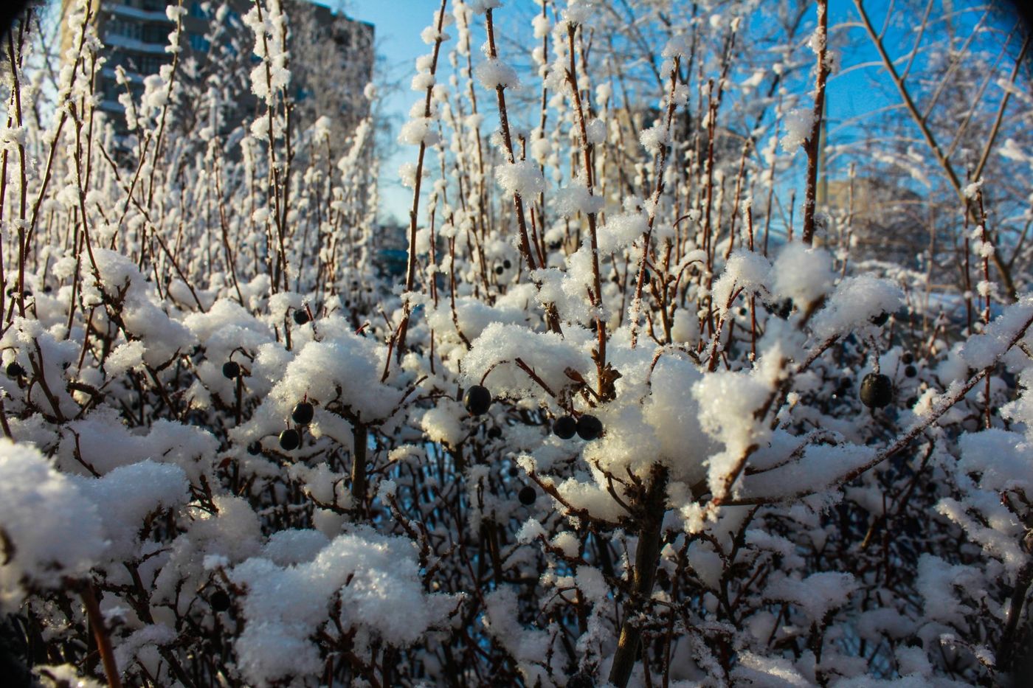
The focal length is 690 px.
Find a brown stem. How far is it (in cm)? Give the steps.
Position in the image: (640, 577)
Opposite edges: (620, 687), (661, 466)
Apparent span = √((661 - 620)² + (687 - 466)²) = 225 px
Physical span ≈ 8.5 cm
Depth = focal length × physical span / apparent span = 690 × 8.5 / 225 = 26.1 cm
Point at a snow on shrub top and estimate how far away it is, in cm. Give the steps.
Position in the image: (313, 596)
Opposite edges: (237, 639), (418, 577)
Apparent span = √((418 - 237)² + (639 - 577)²) = 191 px
Physical span ≈ 6.1 cm
Depth = focal length × physical span / apparent span = 690 × 6.1 / 191 = 22.0 cm
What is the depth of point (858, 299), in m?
0.207
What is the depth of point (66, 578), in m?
0.162
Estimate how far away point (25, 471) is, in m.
0.161
